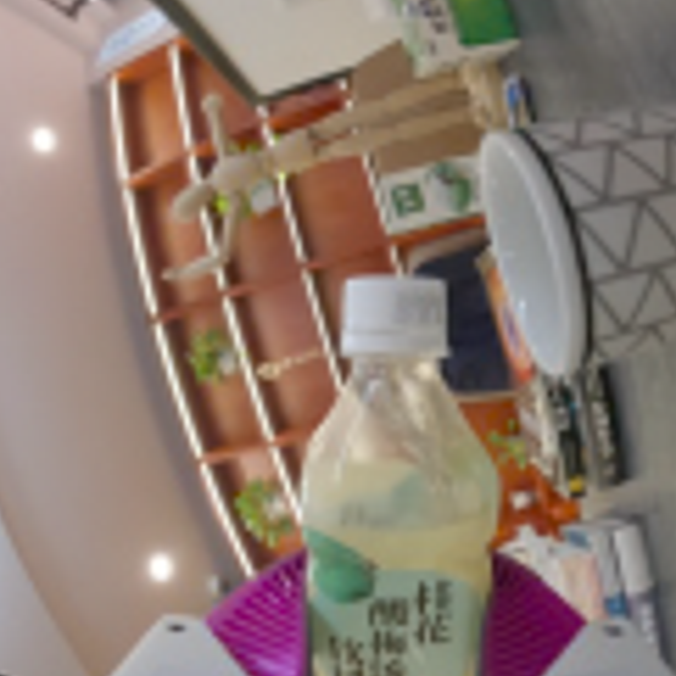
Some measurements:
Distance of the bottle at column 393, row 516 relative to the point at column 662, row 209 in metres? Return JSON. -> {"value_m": 0.10}
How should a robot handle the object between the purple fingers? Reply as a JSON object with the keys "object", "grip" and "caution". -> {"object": "plastic drink bottle", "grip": "hold firmly around the body", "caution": "avoid squeezing hard enough to crush it"}
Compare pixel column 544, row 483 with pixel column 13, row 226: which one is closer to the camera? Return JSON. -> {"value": "pixel column 13, row 226"}
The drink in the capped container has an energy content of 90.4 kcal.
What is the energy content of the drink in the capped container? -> 90.4 kcal
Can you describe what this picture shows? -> A clear bottle of pale yellow drink is close to the camera between purple gripper fingers, with a sideways view of a room behind it containing reddish-brown shelves, green plants and a jointed mannequin figure.
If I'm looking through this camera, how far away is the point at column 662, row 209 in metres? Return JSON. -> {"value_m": 0.10}
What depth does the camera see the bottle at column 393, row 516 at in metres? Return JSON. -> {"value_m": 0.10}
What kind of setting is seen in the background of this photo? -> an indoor room with lit shelving
